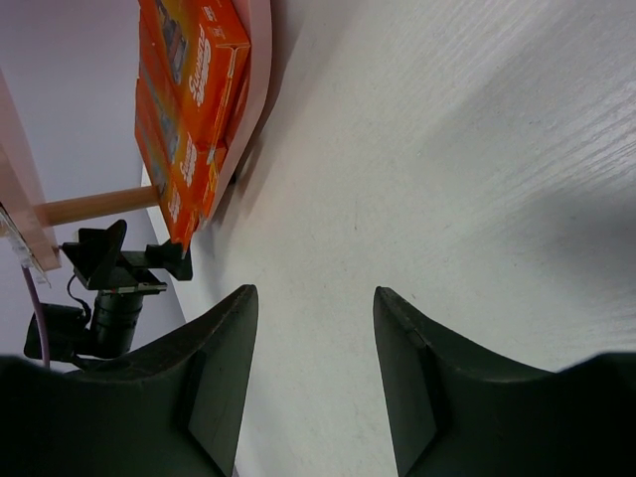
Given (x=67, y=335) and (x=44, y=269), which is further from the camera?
(x=67, y=335)

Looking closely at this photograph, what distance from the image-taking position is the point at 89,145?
0.719 meters

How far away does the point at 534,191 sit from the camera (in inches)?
6.01

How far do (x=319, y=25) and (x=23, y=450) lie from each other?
25.2 cm

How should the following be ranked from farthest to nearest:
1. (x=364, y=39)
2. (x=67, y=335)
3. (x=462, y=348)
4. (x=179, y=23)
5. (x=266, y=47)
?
(x=67, y=335) > (x=179, y=23) > (x=266, y=47) > (x=364, y=39) > (x=462, y=348)

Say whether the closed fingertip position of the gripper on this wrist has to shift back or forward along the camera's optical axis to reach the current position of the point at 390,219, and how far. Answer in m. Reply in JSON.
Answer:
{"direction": "forward", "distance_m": 0.078}

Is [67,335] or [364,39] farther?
[67,335]

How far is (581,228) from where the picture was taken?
14.1 cm

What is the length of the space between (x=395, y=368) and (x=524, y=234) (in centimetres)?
9.2

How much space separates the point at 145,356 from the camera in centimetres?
7.9

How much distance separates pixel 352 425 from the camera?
0.329 m

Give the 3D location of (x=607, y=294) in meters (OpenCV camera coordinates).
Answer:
(0.105, 0.021, 0.139)

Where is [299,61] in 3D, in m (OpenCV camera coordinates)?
(-0.011, -0.120, 0.265)

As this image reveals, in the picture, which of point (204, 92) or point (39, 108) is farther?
point (39, 108)

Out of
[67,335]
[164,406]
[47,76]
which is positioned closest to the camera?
[164,406]

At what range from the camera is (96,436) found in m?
0.049

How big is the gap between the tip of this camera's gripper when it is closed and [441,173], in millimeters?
89

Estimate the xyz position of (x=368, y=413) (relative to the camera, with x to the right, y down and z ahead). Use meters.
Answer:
(0.040, 0.137, 0.302)

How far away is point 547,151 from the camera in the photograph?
0.145 m

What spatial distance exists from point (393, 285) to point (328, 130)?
10.8cm

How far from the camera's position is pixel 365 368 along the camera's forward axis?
290 mm

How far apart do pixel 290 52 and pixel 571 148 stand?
197 millimetres

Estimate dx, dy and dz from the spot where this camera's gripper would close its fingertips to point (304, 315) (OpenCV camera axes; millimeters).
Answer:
(-7, 52, 205)

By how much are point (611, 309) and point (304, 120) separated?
0.210 m

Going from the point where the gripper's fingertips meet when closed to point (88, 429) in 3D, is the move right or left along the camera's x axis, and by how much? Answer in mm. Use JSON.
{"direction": "left", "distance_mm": 25}

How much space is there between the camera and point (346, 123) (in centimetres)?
23.9

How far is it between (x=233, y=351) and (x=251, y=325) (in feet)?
0.095
